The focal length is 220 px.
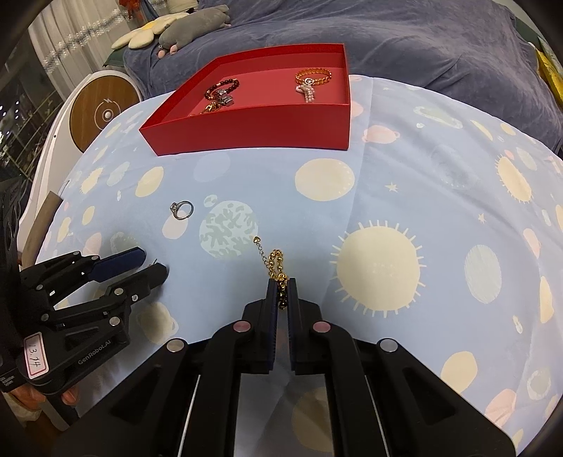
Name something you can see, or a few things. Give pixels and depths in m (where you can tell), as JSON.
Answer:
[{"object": "blue cloth", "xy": [387, 196], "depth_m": 0.157}, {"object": "gold chain bracelet", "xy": [275, 262]}]

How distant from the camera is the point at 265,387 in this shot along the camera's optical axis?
0.107m

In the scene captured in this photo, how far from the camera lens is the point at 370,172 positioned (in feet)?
0.561

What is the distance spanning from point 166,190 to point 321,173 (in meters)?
0.158

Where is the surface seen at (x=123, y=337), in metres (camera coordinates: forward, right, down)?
(0.083, -0.086, 0.059)

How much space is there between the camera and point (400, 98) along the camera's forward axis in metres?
0.216

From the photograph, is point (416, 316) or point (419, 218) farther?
point (419, 218)

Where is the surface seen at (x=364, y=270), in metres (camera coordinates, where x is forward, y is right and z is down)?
(0.134, 0.054, 0.028)

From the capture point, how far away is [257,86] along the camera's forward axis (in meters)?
0.290

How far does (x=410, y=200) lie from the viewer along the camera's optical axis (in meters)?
0.151

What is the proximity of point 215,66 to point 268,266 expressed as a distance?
1.273 feet

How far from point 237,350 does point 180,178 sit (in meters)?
0.194

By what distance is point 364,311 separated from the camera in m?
0.121

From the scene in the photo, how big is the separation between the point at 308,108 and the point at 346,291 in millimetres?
140

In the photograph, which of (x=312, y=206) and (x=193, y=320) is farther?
(x=312, y=206)

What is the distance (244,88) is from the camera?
29.3 cm

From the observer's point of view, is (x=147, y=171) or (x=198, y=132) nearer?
(x=198, y=132)

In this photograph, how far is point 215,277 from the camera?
150 mm
